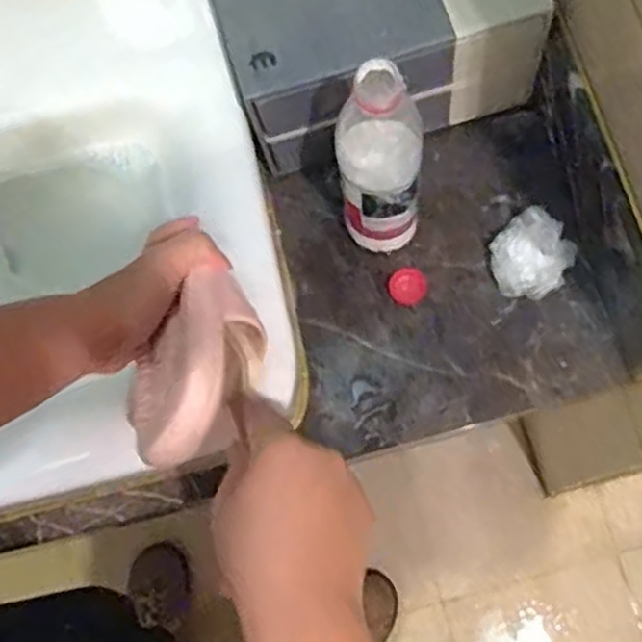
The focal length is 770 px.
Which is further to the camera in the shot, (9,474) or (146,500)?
(146,500)

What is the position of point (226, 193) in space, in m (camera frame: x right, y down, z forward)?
(-0.076, -0.103, 0.639)

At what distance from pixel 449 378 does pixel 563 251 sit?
0.482 feet

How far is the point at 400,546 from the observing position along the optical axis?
1.276m

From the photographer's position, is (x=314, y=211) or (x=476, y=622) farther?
(x=476, y=622)

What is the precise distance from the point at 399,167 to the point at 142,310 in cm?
21.2

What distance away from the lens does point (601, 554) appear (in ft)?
4.046

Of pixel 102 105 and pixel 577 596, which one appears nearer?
pixel 102 105

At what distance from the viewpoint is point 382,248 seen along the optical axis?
26.94 inches

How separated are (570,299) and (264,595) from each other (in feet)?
1.363

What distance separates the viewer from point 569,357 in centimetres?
64.5

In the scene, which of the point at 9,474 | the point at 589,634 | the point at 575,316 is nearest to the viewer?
the point at 9,474

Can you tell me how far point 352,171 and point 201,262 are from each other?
0.130 m

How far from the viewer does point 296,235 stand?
2.290 feet

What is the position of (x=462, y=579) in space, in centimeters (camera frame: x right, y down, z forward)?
(23.4, 42.9, 124.9)

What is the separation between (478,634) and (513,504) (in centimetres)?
21.6

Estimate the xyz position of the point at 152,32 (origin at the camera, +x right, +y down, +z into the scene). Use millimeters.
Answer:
(-141, -243, 671)

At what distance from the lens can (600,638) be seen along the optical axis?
1.203 meters

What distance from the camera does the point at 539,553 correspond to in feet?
4.046

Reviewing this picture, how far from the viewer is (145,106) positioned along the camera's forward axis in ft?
2.211

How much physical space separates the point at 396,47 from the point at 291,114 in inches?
3.86

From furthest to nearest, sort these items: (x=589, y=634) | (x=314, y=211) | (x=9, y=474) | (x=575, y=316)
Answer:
(x=589, y=634), (x=314, y=211), (x=575, y=316), (x=9, y=474)

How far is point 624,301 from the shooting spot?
63.9 cm
